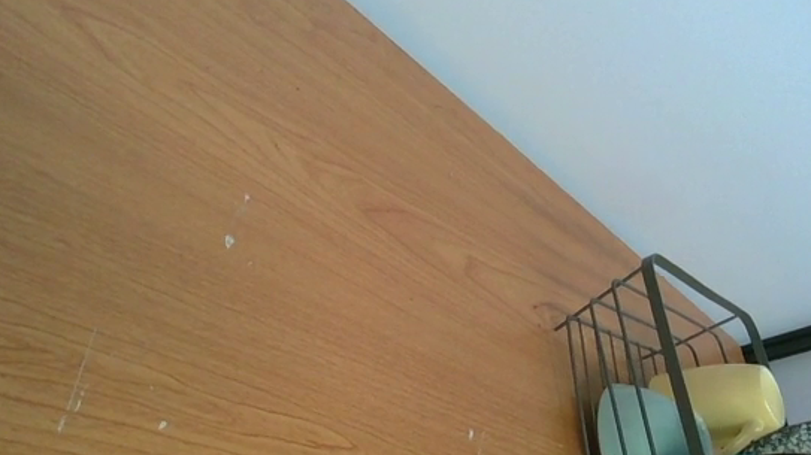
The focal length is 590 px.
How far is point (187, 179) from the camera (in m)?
0.318
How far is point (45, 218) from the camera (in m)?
0.257
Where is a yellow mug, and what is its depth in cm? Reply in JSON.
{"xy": [735, 399], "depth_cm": 52.7}
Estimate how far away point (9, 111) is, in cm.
26.3
